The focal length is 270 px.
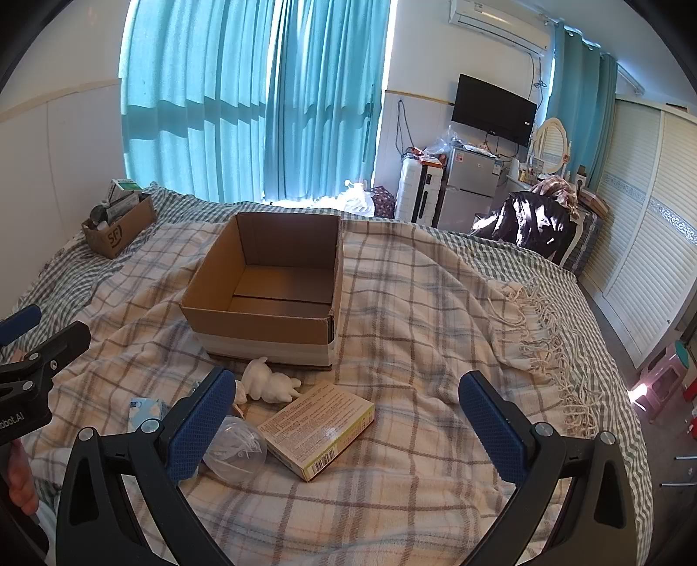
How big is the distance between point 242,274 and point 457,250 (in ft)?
1.572

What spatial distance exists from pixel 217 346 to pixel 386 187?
7.098ft

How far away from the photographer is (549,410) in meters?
0.252

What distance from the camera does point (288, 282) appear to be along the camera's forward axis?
458 millimetres

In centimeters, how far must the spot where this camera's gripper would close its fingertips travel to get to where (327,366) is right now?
21.6

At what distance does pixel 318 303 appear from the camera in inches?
16.87

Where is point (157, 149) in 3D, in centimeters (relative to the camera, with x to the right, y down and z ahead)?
(-85.6, -63.7, 84.9)

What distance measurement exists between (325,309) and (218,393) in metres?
0.334

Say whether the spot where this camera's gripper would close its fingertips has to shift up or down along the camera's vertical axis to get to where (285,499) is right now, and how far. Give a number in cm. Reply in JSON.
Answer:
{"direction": "down", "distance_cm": 13.8}

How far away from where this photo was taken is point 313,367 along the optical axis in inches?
13.20

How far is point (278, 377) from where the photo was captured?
11.87 inches

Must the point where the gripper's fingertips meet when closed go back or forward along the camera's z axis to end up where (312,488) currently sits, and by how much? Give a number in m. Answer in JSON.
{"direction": "forward", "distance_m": 0.055}

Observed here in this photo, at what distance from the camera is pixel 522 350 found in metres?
0.346

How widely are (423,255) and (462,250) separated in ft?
0.551

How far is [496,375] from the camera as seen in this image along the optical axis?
0.332 meters

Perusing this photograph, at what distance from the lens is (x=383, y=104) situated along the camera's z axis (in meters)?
1.769

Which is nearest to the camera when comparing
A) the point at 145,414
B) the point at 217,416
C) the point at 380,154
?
the point at 217,416

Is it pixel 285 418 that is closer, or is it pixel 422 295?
pixel 285 418

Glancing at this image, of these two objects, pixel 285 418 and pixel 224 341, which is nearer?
pixel 285 418

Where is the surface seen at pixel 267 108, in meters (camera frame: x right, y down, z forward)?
(-0.676, -1.537, 1.786)

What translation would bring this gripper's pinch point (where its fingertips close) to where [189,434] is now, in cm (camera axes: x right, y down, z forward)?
(-5.0, 0.7, -6.6)

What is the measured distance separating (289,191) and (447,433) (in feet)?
8.068

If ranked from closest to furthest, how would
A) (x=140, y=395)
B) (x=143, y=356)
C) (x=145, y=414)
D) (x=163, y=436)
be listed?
(x=163, y=436) < (x=145, y=414) < (x=140, y=395) < (x=143, y=356)

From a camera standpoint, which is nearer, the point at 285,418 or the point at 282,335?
the point at 285,418

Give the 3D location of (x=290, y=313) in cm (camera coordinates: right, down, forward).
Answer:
(-9.0, 3.2, 40.9)

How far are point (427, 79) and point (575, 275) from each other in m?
2.193

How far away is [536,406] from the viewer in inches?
10.36
